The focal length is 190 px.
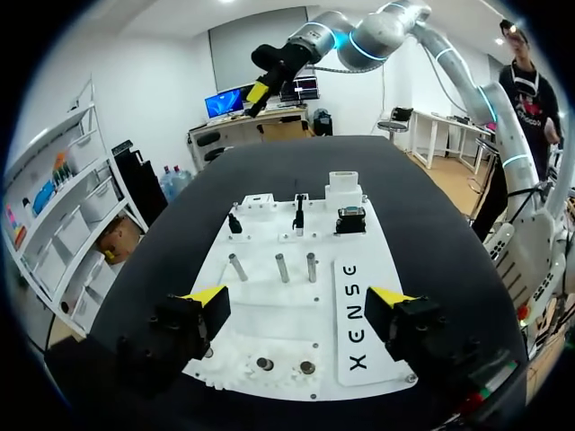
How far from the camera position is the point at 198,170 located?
8.130 feet

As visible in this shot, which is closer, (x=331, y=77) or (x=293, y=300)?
(x=293, y=300)

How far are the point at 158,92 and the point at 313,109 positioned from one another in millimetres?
2280

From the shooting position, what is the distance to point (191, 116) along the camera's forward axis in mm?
2166

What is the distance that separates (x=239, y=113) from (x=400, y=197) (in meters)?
2.91

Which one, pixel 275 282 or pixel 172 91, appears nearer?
pixel 275 282

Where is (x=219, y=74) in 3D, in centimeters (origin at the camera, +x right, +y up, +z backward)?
(-133.9, 254.4, -238.0)

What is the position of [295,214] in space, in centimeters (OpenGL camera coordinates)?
(-0.2, 0.9, -30.9)

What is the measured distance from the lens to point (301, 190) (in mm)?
381

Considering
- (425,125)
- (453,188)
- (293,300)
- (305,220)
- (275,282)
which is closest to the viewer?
(293,300)

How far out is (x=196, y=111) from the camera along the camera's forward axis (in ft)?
7.33

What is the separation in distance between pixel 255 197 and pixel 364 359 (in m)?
0.29

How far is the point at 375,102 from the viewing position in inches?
94.05

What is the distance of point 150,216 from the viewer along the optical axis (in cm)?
135.5

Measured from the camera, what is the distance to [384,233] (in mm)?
253

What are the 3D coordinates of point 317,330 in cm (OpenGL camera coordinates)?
(2.0, -10.6, -15.7)

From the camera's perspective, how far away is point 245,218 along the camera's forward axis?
1.040 feet

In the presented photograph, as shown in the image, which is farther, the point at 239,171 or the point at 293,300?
the point at 239,171

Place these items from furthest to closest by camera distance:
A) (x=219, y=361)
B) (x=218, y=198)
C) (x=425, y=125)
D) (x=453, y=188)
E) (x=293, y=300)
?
(x=425, y=125) > (x=453, y=188) > (x=218, y=198) > (x=293, y=300) > (x=219, y=361)

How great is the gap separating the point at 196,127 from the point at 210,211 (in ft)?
8.96

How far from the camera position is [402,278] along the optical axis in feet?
0.62

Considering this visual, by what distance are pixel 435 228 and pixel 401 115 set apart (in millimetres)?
2105

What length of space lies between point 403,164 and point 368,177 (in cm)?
15.2
